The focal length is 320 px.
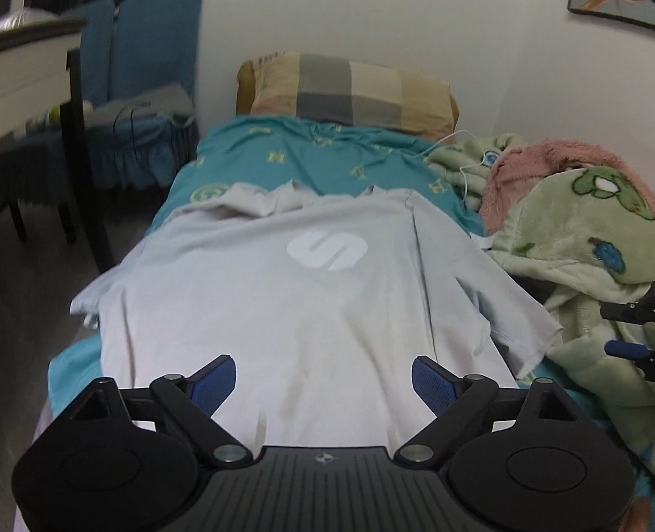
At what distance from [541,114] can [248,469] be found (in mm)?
1396

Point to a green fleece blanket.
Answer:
(579, 251)

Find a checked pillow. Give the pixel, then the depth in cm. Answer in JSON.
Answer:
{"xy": [352, 93], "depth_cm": 110.4}

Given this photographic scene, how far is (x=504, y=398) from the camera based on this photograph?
0.08m

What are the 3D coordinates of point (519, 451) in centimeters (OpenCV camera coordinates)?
(4.2, 3.9, 5.1)

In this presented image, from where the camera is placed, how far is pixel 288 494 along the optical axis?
0.05 m

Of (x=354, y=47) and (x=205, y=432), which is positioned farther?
(x=354, y=47)

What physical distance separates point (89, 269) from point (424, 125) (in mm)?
1408

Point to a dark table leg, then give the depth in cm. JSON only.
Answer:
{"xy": [86, 178], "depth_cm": 59.7}

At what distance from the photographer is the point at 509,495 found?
4.0 cm

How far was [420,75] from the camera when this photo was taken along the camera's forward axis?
1.09 m

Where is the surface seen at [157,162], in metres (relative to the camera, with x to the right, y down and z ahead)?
(-0.528, -0.329, 0.864)

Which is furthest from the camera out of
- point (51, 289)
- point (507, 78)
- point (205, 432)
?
point (507, 78)

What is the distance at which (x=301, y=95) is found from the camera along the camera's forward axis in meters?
0.99

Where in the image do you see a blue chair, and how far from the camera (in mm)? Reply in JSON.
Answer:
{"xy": [142, 71], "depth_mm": 939}

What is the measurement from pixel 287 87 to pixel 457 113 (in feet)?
2.32

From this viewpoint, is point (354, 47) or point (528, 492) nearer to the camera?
point (528, 492)

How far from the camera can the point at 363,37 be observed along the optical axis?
1.00 meters

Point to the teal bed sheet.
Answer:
(313, 161)

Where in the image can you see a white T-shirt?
(305,302)

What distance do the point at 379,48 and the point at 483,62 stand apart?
1.533ft

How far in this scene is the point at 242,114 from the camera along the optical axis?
1043mm

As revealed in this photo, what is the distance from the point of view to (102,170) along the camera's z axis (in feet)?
2.64
